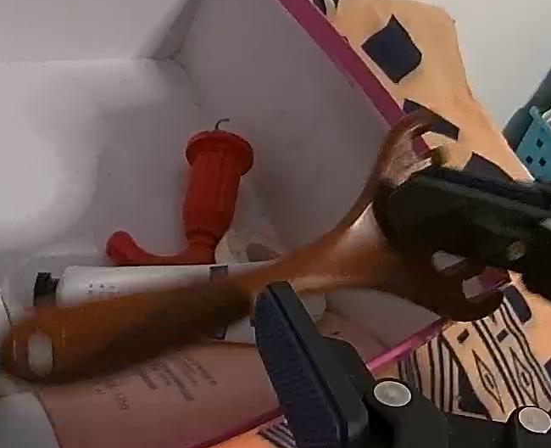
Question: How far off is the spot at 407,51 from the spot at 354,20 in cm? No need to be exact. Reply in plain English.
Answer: Straight line: 8 cm.

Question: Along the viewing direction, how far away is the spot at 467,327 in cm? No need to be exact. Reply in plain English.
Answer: 32 cm, roughly.

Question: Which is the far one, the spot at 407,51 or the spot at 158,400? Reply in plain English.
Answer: The spot at 407,51, I'd say.

